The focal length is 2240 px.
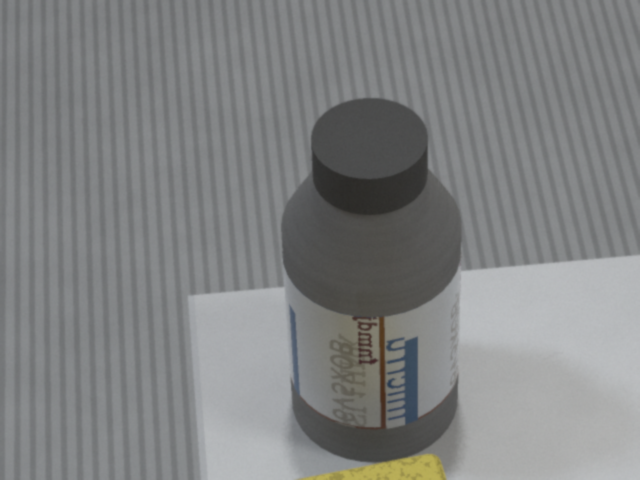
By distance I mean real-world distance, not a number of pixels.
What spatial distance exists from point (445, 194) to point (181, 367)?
103.7 centimetres

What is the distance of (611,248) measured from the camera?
168.3 cm

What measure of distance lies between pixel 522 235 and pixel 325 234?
112.8 centimetres

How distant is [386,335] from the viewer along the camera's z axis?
23.25 inches

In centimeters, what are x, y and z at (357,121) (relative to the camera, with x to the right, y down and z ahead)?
(1.0, -3.1, 57.6)

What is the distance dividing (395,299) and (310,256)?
0.025 metres

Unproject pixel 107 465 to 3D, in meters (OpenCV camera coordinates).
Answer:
(-0.148, 0.157, 1.554)

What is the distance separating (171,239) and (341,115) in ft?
3.716

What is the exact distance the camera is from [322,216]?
577 millimetres

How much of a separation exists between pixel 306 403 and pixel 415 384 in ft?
0.114

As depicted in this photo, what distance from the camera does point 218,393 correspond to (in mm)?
649

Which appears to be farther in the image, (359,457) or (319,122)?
(359,457)

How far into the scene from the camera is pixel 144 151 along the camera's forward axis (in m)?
1.771

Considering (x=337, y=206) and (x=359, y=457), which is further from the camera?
(x=359, y=457)

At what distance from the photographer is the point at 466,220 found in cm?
170.7

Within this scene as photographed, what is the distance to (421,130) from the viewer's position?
0.573m

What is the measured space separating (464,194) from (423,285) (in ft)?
3.769

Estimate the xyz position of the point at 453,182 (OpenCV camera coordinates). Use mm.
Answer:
(104, -45, 1736)

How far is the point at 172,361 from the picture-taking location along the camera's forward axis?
1618 millimetres

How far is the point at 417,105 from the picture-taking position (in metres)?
1.798
